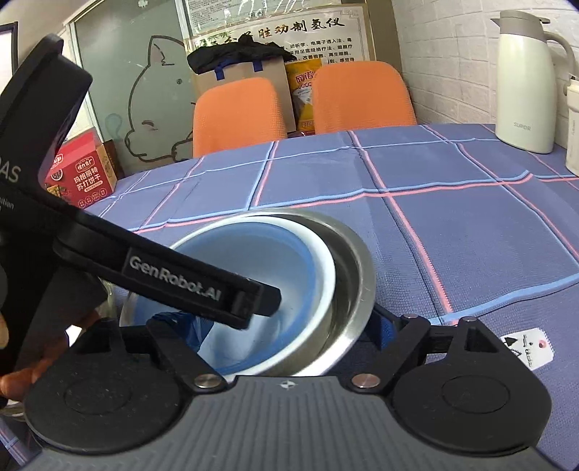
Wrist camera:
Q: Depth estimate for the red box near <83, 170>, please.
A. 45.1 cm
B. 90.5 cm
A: A
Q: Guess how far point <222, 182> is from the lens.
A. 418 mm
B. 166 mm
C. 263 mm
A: A
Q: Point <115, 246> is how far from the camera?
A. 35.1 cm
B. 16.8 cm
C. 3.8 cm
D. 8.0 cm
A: D
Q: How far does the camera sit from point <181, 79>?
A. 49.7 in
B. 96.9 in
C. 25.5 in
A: A
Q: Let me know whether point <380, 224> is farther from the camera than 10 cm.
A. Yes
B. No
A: A
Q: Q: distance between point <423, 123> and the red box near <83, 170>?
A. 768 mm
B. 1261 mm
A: B
